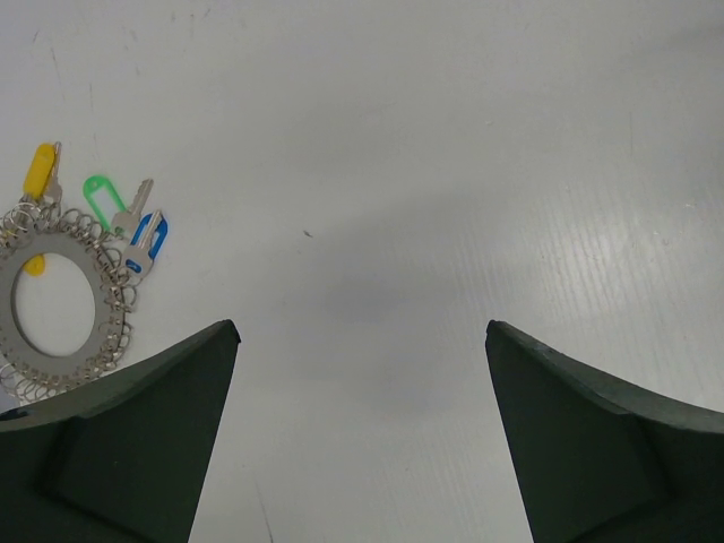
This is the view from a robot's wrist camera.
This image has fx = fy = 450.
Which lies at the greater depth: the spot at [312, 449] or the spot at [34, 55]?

The spot at [34, 55].

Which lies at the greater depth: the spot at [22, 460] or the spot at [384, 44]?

The spot at [384, 44].

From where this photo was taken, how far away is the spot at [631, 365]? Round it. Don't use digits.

Twenty-five centimetres.

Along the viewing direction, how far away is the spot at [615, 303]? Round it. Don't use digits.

Twenty-five centimetres.

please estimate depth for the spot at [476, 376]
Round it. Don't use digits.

Twenty-eight centimetres.

